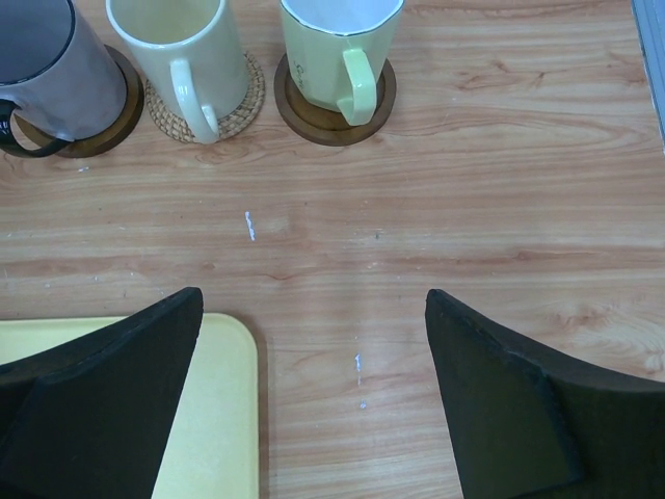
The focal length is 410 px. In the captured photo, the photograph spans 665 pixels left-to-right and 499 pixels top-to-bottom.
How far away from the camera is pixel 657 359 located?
0.323 metres

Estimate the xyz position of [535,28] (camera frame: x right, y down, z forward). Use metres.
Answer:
(0.200, -0.211, 0.387)

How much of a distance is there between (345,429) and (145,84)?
34.2 centimetres

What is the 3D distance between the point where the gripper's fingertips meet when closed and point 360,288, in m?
0.186

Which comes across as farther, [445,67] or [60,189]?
[445,67]

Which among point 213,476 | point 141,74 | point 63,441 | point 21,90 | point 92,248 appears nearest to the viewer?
point 63,441

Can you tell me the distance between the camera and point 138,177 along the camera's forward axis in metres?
0.349

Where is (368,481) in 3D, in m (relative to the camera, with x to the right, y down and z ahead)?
(0.029, 0.176, 0.300)

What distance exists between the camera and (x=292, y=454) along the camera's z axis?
0.303 metres

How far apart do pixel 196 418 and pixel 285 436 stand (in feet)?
0.224

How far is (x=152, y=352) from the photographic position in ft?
0.354

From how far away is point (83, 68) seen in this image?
0.285m

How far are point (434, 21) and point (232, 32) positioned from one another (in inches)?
8.11

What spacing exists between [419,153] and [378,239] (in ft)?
0.287

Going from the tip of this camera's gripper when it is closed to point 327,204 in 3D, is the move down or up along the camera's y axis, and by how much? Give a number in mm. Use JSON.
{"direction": "up", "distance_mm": 56}

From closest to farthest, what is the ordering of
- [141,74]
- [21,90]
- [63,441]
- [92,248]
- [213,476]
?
[63,441]
[21,90]
[213,476]
[92,248]
[141,74]

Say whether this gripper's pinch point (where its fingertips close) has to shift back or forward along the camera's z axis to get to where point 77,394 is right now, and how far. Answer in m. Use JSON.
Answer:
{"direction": "back", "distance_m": 0.073}

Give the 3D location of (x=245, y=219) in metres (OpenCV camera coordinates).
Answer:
(-0.071, -0.023, 0.342)

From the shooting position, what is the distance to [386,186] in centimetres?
35.1

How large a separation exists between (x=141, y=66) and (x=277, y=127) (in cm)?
11.7

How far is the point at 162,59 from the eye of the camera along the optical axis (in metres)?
0.269

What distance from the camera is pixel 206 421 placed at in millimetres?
305

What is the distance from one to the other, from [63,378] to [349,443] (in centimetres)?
27.3

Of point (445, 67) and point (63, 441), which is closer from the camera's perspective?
point (63, 441)

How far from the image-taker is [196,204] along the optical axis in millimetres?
345

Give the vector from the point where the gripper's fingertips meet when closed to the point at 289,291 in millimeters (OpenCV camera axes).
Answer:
(-26, 17, 181)

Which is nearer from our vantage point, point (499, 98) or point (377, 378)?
point (377, 378)
